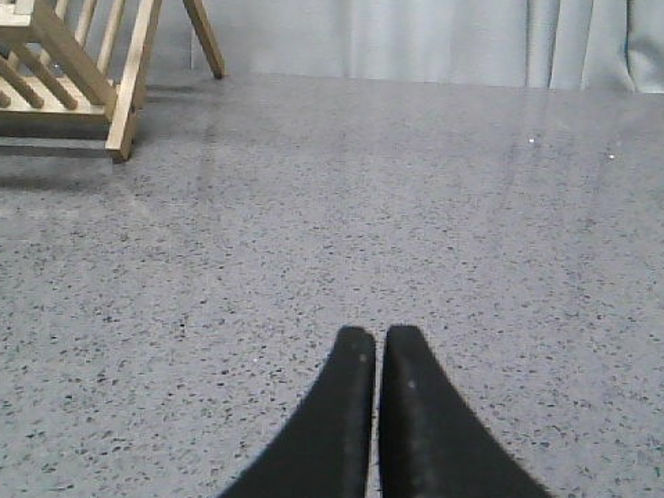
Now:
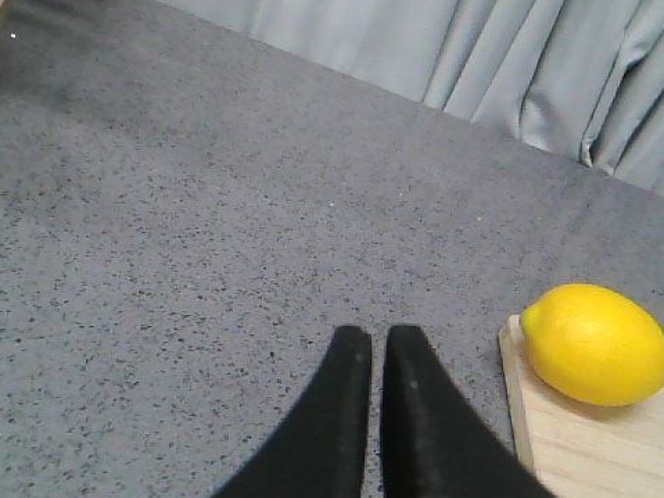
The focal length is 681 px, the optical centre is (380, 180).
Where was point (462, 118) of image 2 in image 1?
[571, 88]
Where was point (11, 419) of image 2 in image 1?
[232, 312]
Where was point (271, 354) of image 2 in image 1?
[449, 248]
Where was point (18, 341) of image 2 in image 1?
[221, 268]
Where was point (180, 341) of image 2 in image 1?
[362, 251]
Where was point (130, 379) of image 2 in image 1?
[327, 277]
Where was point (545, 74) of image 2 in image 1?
[638, 17]
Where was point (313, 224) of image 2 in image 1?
[455, 169]
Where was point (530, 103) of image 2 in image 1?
[634, 53]
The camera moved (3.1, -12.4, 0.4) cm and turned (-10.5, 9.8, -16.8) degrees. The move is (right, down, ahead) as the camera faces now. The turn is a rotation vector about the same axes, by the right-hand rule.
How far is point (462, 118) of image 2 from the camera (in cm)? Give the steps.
Match in image 1: (571, 88)
Lens distortion: small
Corrected for the turn = (571, 88) rotated by (10.5, -9.8, 16.8) degrees = (492, 7)
Shift in y = 7 - 118 = -111 px
Pixels from centre = 7 - 180 = -173 px
Depth = (focal length * move down - pixels from centre * move ahead) / shift = (681 * (-12.4) - (-173) * 0.4) / (-111) = (-8444.4 - (-69.2)) / (-111) = -8375.2 / (-111) = 75.5 cm
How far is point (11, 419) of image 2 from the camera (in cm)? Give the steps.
Match in image 1: (232, 312)
Lens distortion: small
Corrected for the turn = (232, 312) rotated by (10.5, -9.8, 16.8) degrees = (93, 123)
Shift in y = 123 - 419 = -296 px
Pixels from centre = 123 - 180 = -57 px
Depth = (focal length * move down - pixels from centre * move ahead) / shift = (681 * (-12.4) - (-57) * 0.4) / (-296) = (-8444.4 - (-22.8)) / (-296) = -8421.6 / (-296) = 28.5 cm
